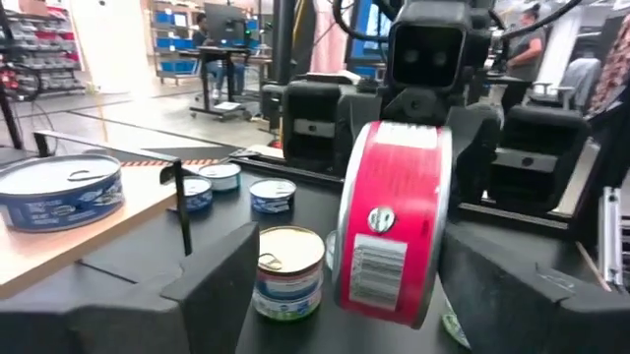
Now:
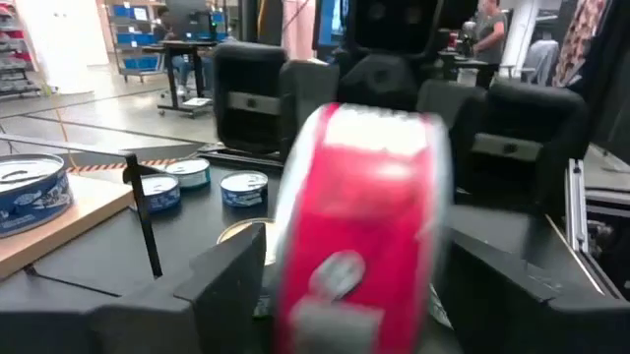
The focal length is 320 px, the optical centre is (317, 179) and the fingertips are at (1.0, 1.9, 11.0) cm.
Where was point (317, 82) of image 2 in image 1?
[364, 109]
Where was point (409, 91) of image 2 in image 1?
[438, 115]
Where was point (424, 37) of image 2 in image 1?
[451, 74]
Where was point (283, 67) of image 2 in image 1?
[339, 101]
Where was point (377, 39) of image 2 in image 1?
[412, 77]
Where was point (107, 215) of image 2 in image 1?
[152, 214]
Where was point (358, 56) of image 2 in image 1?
[397, 90]
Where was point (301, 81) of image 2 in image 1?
[351, 109]
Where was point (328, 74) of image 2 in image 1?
[373, 104]
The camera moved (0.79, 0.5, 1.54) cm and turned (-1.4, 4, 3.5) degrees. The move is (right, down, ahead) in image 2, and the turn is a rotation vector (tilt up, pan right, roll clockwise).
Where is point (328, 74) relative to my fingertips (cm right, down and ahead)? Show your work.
Match in image 1: (373, 104)
Lens distortion: small
Corrected for the turn = (373, 104) rotated by (1.4, -4, -3.5) degrees = (346, 94)
Shift in y = 94 - 74 = 20 px
Pixels from centre = 94 - 179 = -85 px
Depth = (focal length * move down - pixels from centre * move ahead) / shift = (320 * 0.5 - (-85) * 1.54) / 20 = (160 - (-130.9)) / 20 = 290.9 / 20 = 14.5 cm
Right of the camera = (x - centre x) * depth / focal length = (328 - 317) * 14.5 / 320 = 0.5 cm
Down from the camera = (y - centre y) * depth / focal length = (74 - 179) * 14.5 / 320 = -4.8 cm
Offset = (right, down, depth) - fingertips = (0.5, -4.8, 14.5) - (1.0, 1.9, 11.0) = (-0.5, -6.7, 3.5) cm
Is that point where the fingertips would close? no
